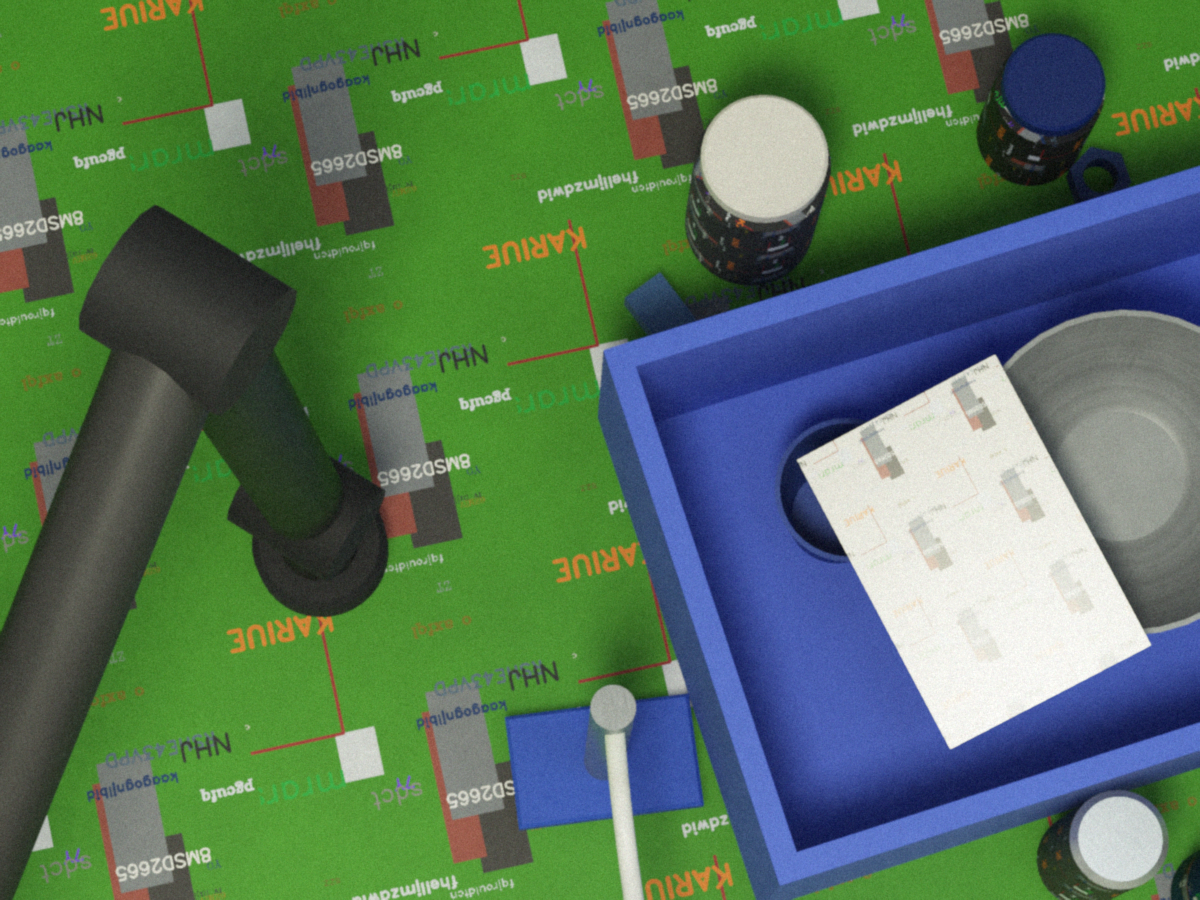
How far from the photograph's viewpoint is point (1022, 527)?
6.178ft

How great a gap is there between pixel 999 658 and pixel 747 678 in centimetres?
18.2

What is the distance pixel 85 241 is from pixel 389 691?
32.2cm

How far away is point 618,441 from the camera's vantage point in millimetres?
1956

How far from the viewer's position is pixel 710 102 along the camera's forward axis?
2.083 meters

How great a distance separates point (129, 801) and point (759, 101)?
533 mm

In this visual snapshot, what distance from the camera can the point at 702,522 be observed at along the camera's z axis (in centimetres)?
202.8

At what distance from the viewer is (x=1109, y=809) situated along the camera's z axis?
186.7 centimetres

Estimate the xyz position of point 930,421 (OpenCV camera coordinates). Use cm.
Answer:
(17.8, -1.5, 189.0)

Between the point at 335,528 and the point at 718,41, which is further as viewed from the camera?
the point at 718,41

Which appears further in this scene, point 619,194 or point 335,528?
point 619,194

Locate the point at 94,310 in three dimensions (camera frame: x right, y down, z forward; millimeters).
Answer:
(-195, -54, 1351)

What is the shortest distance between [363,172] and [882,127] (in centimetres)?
30.9

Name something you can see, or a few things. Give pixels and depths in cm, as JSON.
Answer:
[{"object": "can", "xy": [1103, 847], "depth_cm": 186.3}, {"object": "bowl", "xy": [1126, 446], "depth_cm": 195.8}]

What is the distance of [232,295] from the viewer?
52.90 inches

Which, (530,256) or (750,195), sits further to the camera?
(530,256)

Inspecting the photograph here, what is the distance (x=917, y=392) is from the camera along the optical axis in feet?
6.714

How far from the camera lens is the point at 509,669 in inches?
79.20
